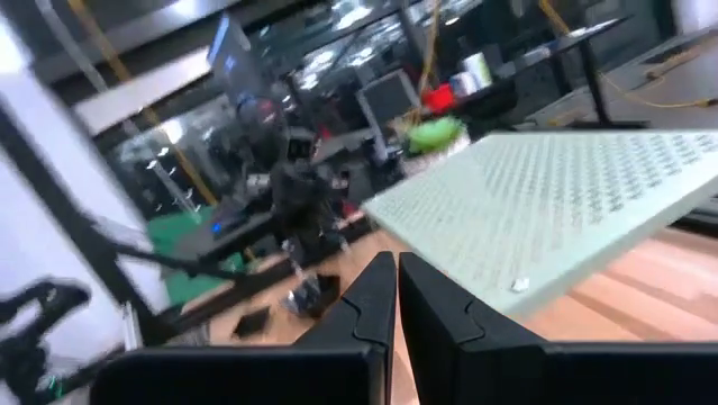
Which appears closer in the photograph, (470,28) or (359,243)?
(359,243)

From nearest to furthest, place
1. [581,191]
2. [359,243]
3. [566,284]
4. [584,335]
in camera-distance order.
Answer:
[566,284], [581,191], [584,335], [359,243]

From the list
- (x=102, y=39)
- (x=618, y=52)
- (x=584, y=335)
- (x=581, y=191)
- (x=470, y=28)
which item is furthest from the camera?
(x=618, y=52)

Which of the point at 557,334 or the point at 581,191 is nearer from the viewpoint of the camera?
the point at 581,191

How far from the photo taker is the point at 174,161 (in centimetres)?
268.9

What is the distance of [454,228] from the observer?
29.3 cm

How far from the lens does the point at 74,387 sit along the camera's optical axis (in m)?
0.704

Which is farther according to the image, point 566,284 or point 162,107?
point 162,107

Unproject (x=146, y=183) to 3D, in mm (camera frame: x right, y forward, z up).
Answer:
(-1558, 2661, 136)

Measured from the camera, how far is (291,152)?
61.2 centimetres

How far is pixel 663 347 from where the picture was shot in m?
0.034

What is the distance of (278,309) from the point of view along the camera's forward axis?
609 millimetres

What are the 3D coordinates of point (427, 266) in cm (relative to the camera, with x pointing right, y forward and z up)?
(1.8, 9.3, -1.6)

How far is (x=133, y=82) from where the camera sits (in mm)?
2441

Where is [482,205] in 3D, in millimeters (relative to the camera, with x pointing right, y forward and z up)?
(106, 310, -2)

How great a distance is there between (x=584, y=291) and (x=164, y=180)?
2881 mm

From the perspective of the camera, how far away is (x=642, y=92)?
2.804 m

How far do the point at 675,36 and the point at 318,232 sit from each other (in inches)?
178.74

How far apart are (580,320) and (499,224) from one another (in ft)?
0.467

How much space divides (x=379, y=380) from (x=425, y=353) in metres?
0.042

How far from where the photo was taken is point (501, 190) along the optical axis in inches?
12.56

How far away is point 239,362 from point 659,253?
1.451 ft

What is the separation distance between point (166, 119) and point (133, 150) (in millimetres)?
319
